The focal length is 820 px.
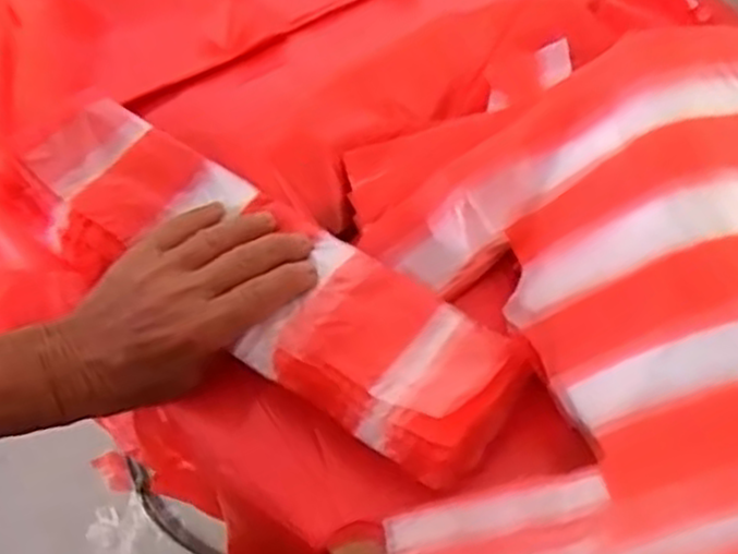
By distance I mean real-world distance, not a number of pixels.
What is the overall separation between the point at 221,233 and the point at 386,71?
179 millimetres

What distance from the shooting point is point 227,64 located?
0.551 meters

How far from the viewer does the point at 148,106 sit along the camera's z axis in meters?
0.525

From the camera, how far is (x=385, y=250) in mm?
483

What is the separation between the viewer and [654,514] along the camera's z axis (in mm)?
353

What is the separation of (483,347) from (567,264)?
0.062 meters

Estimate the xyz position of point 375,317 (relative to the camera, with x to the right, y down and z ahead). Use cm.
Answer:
(0.3, 2.2, 43.7)

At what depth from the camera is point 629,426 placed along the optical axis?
376mm

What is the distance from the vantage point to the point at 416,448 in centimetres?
40.0

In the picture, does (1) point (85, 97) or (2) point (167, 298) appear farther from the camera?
(1) point (85, 97)

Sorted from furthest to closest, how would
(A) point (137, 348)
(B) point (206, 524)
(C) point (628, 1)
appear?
(B) point (206, 524), (C) point (628, 1), (A) point (137, 348)

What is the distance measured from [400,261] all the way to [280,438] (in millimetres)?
124

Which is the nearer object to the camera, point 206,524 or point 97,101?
point 97,101

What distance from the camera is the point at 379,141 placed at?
0.527 metres

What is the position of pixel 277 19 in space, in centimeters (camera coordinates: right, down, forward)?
(-6.5, -18.2, 57.8)

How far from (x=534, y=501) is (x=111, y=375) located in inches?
8.39

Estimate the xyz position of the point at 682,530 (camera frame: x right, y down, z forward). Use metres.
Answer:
(0.133, 0.107, 0.348)

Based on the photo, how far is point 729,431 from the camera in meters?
0.361

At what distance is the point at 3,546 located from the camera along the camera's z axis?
33.56 inches

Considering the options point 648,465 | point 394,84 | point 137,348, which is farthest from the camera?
point 394,84

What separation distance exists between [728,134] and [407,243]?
0.608 feet

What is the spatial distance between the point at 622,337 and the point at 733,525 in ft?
0.314

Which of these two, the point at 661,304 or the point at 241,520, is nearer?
the point at 661,304
